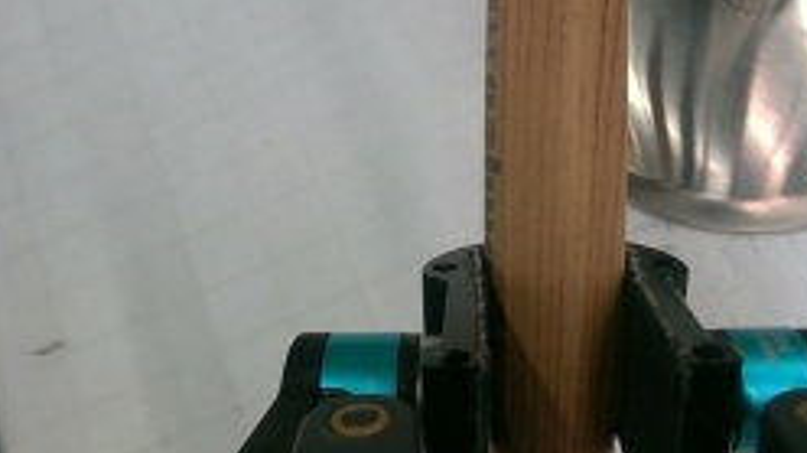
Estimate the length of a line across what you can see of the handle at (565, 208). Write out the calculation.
Real size ≈ 1.8 cm
Opposite edges: (489, 208), (626, 208)
Apparent size = 626 - 489 = 137 px
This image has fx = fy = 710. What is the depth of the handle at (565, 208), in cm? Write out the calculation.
Depth = focal length · real size / apparent size = 710 · 1.8 / 137 = 9.3 cm
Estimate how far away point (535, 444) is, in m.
0.096
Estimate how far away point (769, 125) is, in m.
0.219
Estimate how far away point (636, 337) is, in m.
0.091
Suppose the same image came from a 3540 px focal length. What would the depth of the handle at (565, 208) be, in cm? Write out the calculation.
Depth = focal length · real size / apparent size = 3540 · 1.8 / 137 = 46.5 cm
